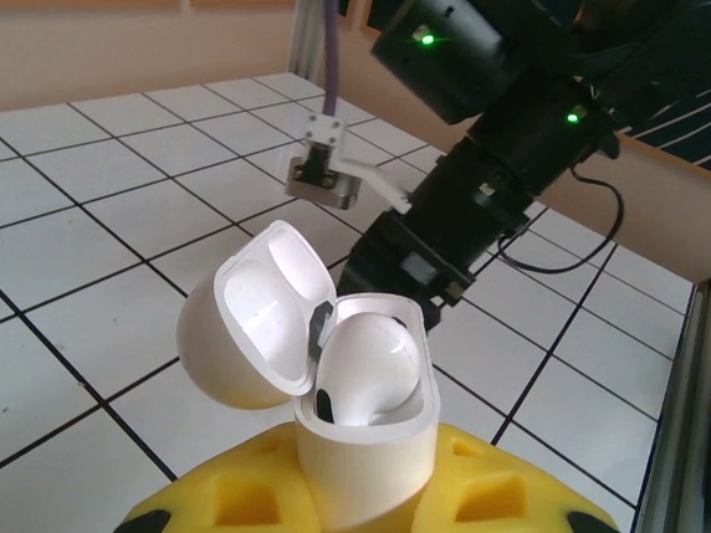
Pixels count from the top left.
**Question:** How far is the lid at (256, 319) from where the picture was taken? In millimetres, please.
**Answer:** Depth: 69 mm.

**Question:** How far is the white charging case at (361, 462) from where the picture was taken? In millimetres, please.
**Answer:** Depth: 63 mm.

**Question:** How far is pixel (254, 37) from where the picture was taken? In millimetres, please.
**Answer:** Depth: 791 mm.

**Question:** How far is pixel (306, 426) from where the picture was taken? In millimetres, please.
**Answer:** Depth: 65 mm.

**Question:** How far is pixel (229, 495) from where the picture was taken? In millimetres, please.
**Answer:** Depth: 68 mm.

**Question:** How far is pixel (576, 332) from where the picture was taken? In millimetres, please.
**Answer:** Depth: 474 mm.

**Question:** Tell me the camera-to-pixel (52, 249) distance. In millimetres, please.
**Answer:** 389 mm from the camera.

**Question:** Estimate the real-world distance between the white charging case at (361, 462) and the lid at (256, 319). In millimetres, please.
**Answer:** Roughly 24 mm.

